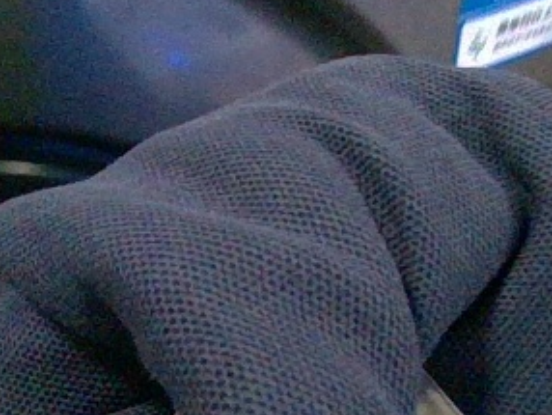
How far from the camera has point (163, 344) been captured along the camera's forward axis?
0.069 m

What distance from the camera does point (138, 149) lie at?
0.331 feet

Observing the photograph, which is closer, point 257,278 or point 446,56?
point 257,278

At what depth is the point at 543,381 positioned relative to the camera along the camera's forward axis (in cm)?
9.8

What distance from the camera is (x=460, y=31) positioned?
0.239 metres

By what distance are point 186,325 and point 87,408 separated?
27mm

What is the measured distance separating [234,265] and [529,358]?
0.046 metres

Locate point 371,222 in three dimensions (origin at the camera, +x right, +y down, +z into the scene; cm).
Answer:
(1.0, 0.2, 8.6)

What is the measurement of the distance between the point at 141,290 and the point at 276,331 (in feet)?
0.044

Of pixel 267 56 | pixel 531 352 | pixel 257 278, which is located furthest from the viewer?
pixel 267 56

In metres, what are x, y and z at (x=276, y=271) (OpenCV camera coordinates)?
(0.000, 0.006, 0.073)

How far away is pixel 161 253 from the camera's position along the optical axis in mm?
74

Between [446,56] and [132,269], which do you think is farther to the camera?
[446,56]

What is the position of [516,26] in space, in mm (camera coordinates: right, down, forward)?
(76, -58, 251)

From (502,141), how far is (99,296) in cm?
5.7

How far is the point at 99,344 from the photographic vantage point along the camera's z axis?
0.085 metres

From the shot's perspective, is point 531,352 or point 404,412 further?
point 531,352

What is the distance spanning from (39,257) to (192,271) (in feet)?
0.081

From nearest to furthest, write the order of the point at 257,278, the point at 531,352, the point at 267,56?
the point at 257,278, the point at 531,352, the point at 267,56

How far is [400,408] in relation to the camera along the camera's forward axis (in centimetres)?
7.3

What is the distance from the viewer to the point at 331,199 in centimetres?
8.3

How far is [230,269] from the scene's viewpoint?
72mm
